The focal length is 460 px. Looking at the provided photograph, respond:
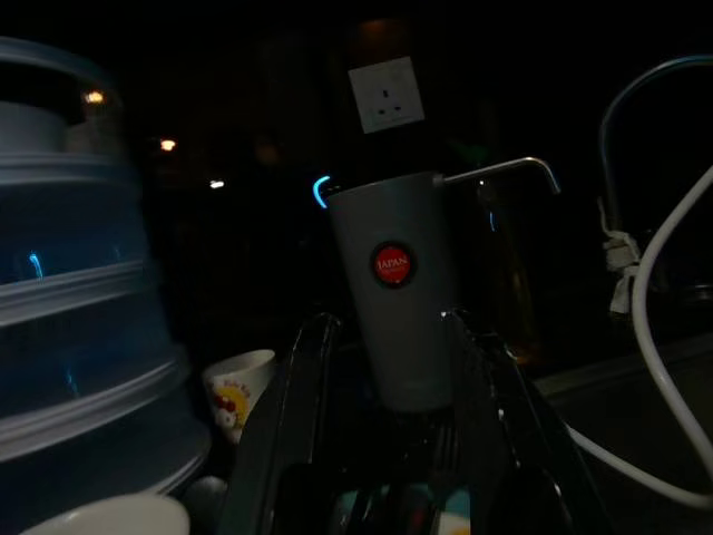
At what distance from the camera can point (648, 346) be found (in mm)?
384

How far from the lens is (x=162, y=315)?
512mm

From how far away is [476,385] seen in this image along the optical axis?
0.269 feet

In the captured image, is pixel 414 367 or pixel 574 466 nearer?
pixel 574 466

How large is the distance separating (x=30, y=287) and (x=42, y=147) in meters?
0.136

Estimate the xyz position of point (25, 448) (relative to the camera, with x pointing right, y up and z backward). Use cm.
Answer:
(-25.5, -13.9, -35.1)

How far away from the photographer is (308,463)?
65mm

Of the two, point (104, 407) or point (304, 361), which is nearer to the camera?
point (304, 361)

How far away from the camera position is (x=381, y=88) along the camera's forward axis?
0.593 meters

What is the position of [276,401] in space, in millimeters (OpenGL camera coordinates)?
(-13, -22, -75)

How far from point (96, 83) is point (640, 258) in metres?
0.618

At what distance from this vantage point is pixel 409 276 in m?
0.462

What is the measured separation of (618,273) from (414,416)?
0.314m

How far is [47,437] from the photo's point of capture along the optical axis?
14.08 inches

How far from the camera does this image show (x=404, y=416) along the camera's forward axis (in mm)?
494

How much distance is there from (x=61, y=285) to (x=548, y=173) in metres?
0.432

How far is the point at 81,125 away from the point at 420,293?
37.3 centimetres

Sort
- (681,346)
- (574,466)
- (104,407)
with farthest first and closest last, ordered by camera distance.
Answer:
(681,346) > (104,407) > (574,466)

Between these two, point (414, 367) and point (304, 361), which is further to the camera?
point (414, 367)

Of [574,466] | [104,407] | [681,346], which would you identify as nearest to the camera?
[574,466]

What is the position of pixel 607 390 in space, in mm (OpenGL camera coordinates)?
(274, -138, -506)

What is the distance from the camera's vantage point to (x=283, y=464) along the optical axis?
0.064 metres

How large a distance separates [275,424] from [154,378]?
39.1 centimetres
